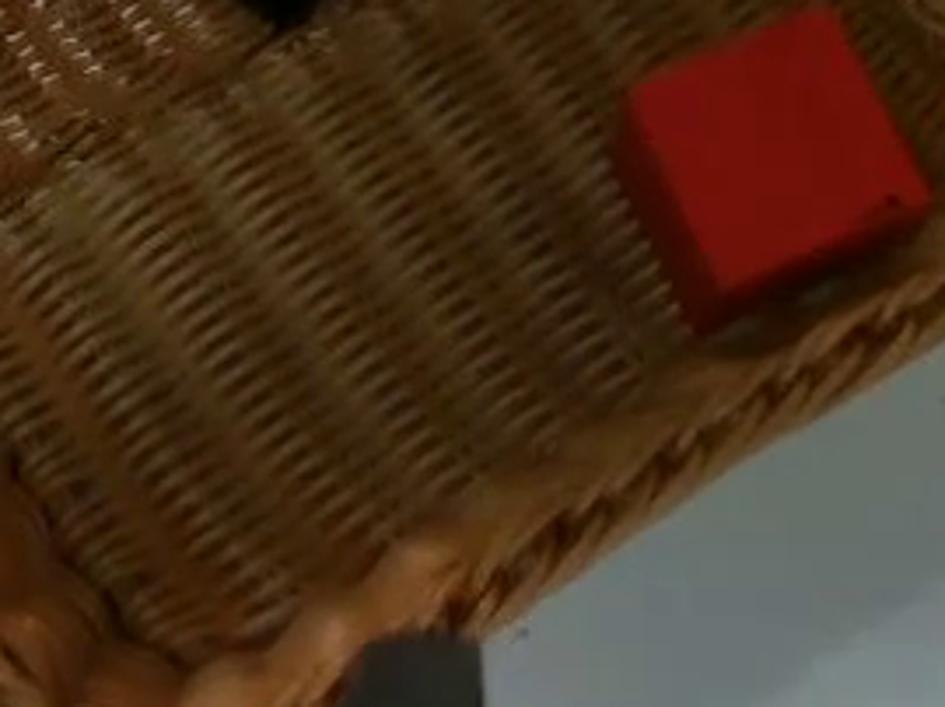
In comparison with the basket at (208, 351), is the red cube at (768, 166) positioned left or right in the photo?
Answer:
right
Does the width of the red cube at (768, 166) exceed 2 centimetres? (yes/no)
Answer:
yes
Measured from the basket at (208, 351), is the red cube at (768, 166) up or down in the camera frame?
Answer:
up
